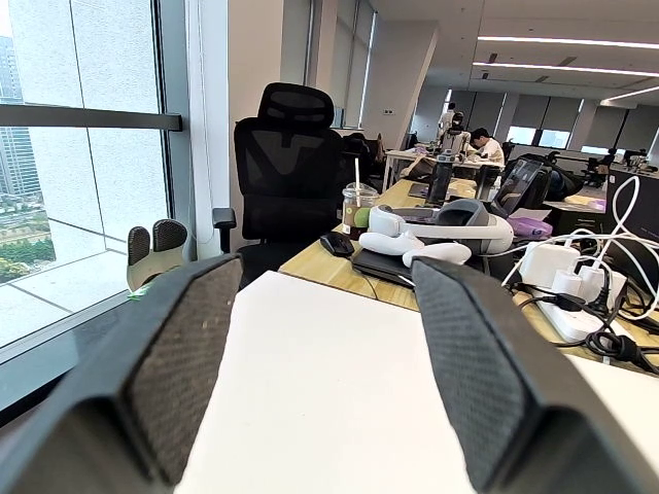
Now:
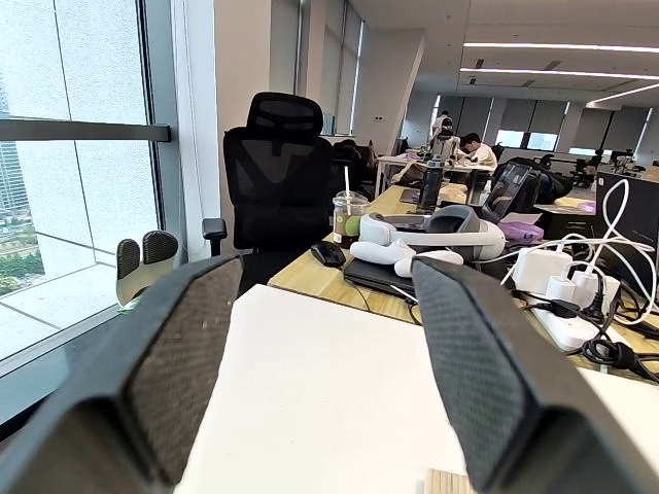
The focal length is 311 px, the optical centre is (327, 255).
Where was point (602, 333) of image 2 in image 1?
[606, 327]
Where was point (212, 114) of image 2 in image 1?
[223, 106]
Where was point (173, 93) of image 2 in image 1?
[185, 82]
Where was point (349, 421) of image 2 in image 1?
[357, 399]
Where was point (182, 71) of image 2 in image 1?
[195, 60]
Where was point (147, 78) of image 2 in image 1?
[160, 67]
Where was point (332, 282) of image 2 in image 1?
[340, 271]
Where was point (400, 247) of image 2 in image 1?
[408, 239]
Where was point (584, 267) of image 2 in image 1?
[591, 262]
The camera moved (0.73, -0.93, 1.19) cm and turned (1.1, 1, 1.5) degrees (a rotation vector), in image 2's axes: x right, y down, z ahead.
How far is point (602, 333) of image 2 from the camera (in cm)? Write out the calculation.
Same point in image 1: (606, 327)
Lens distortion: small
Without the rotation = (606, 327) rotated by (-1.1, -1, -1.5) degrees = (599, 325)
Shift in y = 325 − 333 = -8 px, too small to triangulate
Depth by eye ≈ 44.8 cm
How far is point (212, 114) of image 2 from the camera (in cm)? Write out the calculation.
Same point in image 1: (223, 106)
Lens distortion: small
Without the rotation = (223, 106) rotated by (-1.1, -1, -1.5) degrees = (214, 115)
Shift in x = 214 − 212 = 2 px, too small to triangulate
Depth by eye ≈ 140.1 cm
